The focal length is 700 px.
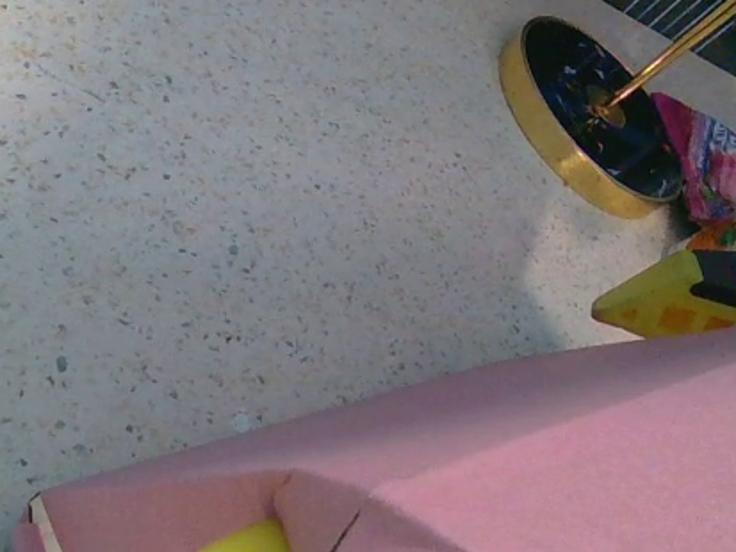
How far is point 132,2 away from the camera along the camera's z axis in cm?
30.5

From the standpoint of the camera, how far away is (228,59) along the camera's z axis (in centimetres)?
32.4

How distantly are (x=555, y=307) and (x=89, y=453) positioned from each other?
0.261m

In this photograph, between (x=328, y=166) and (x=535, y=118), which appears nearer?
(x=328, y=166)

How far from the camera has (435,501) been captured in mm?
67

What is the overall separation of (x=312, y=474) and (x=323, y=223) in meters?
0.236

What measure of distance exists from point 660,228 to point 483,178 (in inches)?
6.65

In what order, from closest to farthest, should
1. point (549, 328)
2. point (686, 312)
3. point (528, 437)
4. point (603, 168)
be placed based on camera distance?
point (528, 437) < point (686, 312) < point (549, 328) < point (603, 168)

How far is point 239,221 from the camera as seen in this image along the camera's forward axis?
28.0cm

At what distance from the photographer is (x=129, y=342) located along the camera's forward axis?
0.740 ft

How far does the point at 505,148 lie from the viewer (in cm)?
43.2

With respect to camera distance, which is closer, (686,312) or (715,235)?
(686,312)

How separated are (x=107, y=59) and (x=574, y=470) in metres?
0.265

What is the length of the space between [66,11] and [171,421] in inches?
7.01

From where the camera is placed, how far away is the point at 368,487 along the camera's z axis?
0.069 m

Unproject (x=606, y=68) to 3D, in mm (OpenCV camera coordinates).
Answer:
(170, -149, 529)

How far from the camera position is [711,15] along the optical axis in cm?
43.5

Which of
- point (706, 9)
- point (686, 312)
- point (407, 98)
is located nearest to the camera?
point (686, 312)

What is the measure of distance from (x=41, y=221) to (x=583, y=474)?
0.206m

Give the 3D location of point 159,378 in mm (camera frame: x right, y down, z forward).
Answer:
(-70, 34, 226)

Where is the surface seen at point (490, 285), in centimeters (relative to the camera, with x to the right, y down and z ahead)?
(6.1, 0.5, 35.9)

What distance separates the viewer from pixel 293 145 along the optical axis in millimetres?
322

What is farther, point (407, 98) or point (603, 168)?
point (603, 168)
